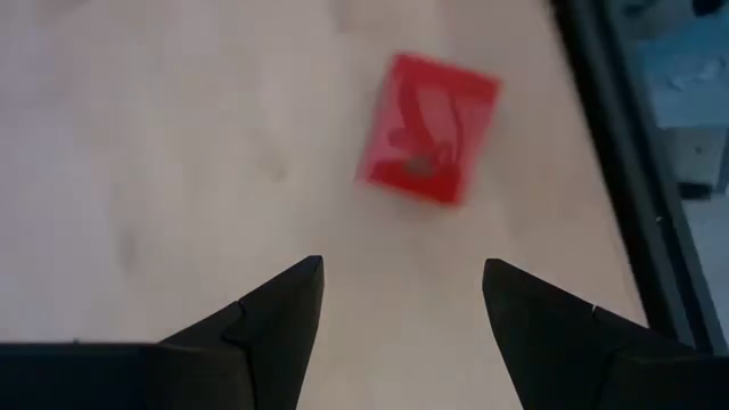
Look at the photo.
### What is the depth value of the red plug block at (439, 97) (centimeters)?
15.1 cm

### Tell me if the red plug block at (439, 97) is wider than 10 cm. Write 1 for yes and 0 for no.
0

